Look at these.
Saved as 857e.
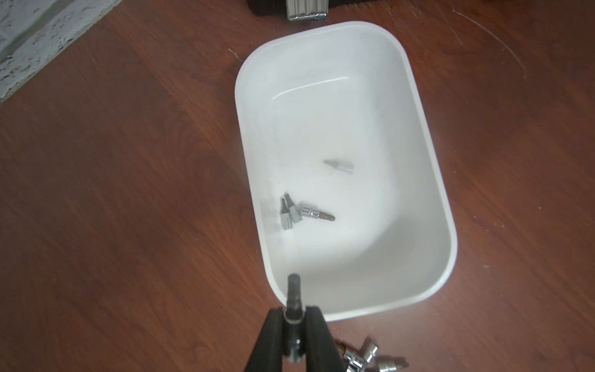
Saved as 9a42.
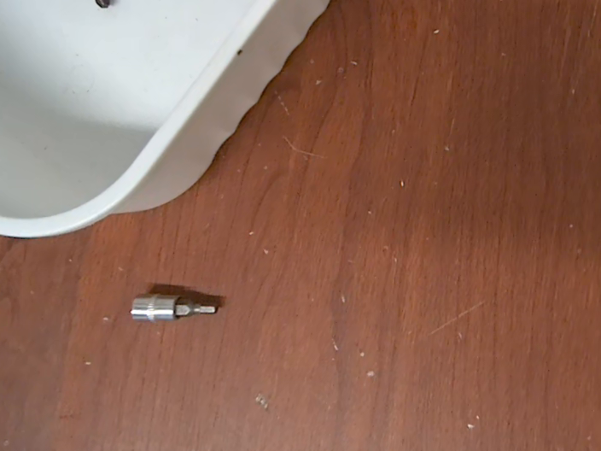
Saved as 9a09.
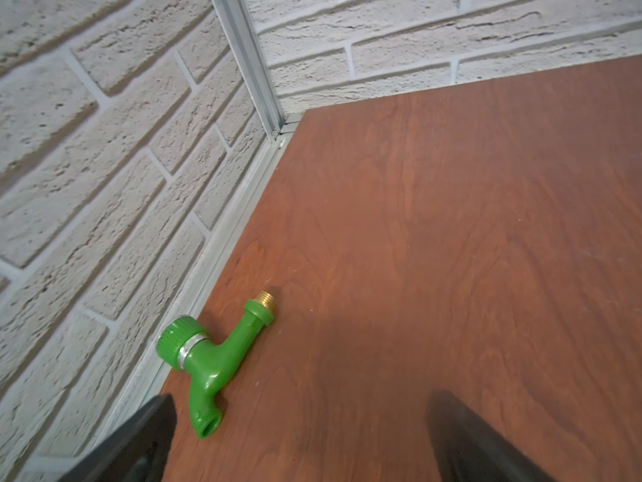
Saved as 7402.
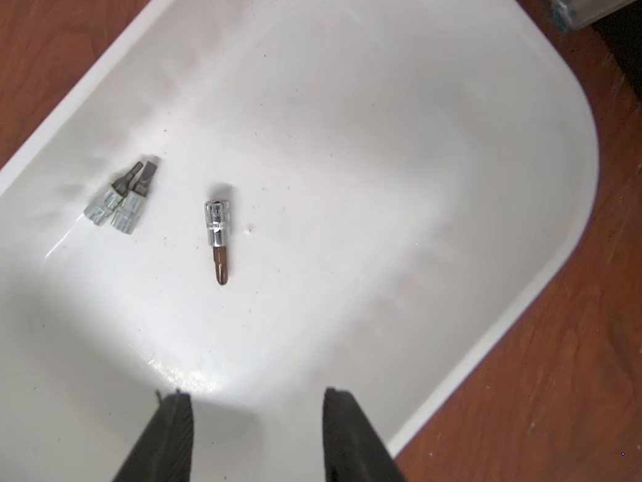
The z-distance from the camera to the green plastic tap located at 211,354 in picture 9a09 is 20.8 centimetres.
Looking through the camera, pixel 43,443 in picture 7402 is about 16.4 centimetres away.
